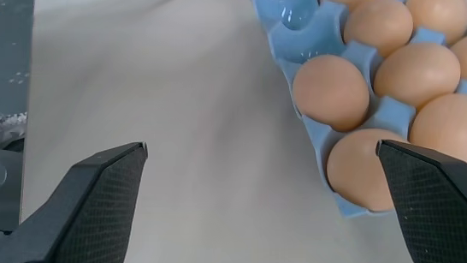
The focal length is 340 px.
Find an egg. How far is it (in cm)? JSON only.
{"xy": [330, 90], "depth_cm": 17.2}
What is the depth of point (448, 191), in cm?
6.9
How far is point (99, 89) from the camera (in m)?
0.250
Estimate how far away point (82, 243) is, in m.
0.062
